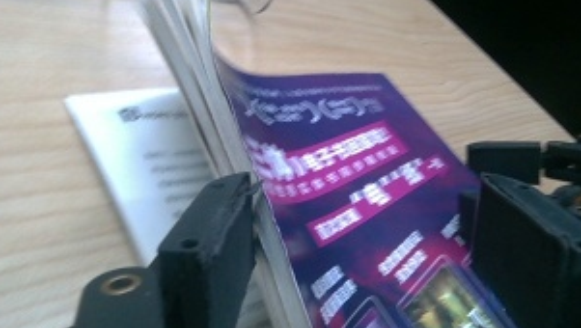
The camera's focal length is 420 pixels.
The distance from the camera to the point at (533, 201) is 81 mm.
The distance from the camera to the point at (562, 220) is 73 mm.
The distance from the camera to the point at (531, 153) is 220 mm.
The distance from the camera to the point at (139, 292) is 63 mm.
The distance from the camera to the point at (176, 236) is 74 mm.
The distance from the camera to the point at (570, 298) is 65 mm.
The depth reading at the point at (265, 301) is 109 mm.
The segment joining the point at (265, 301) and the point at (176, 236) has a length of 44 mm.
